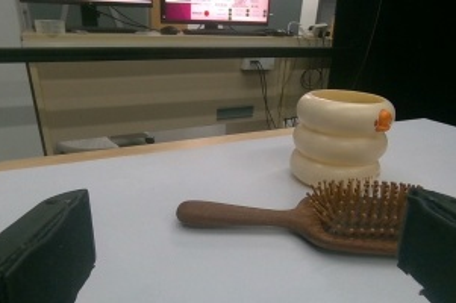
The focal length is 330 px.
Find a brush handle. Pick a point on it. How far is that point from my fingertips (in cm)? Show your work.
Where the fingertips would meet: at (237, 203), depth ≈ 11.4 cm
Brush handle: at (200, 214), depth ≈ 28.9 cm
Ahead = object depth − fingertip depth = 28.9 − 11.4 = 17.5 cm
Right of the fingertips ≈ -1.8 cm
Down from the fingertips ≈ 2.1 cm
Total distance = √(ahead² + right² + down²) = √(17.5² + (-1.8)² + 2.1²) = 17.7 cm
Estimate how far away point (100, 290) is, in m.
0.225
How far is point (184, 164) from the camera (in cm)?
43.0
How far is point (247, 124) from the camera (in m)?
1.747
